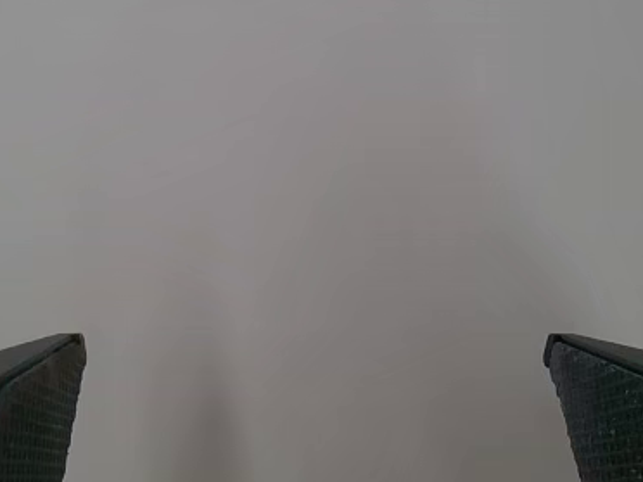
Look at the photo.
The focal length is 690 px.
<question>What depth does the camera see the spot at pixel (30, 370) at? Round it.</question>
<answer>I'd estimate 3 inches.</answer>
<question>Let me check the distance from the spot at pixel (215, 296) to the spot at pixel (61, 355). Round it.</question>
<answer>Approximately 3 inches.</answer>
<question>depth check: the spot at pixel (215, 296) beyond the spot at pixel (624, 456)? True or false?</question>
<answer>true</answer>
